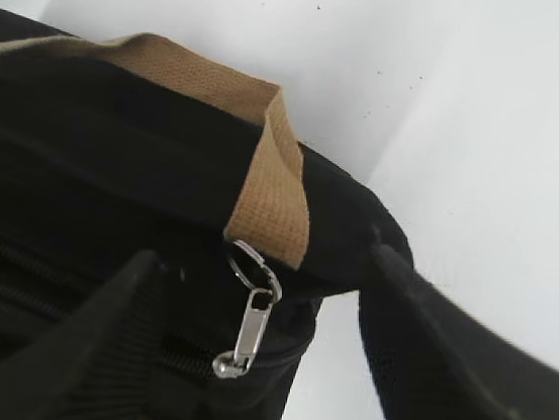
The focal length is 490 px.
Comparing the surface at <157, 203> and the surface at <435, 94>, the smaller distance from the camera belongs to the surface at <157, 203>.
